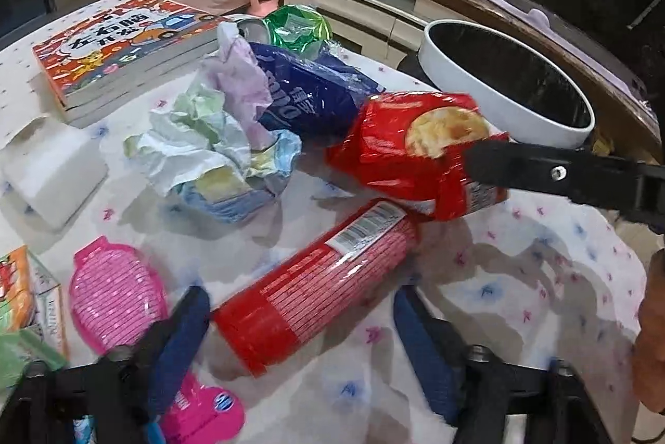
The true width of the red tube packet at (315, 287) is 1.1 in.
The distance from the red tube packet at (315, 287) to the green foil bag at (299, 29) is 8.5 in.
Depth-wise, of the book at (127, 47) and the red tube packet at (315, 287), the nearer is the red tube packet.
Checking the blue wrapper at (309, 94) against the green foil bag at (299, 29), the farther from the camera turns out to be the green foil bag.
